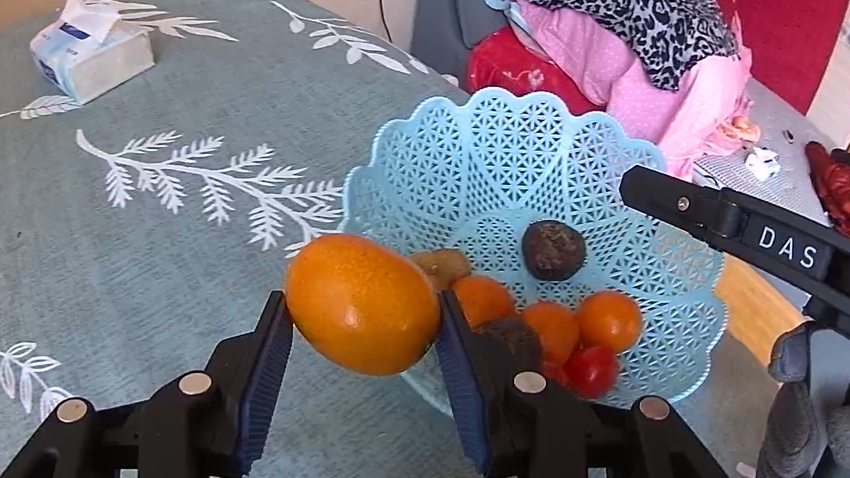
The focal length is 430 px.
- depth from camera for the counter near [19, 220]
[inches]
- Approximately 9.2 in.
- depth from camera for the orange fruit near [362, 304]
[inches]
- Approximately 4.0 in.
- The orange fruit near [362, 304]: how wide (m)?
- Approximately 0.043 m.
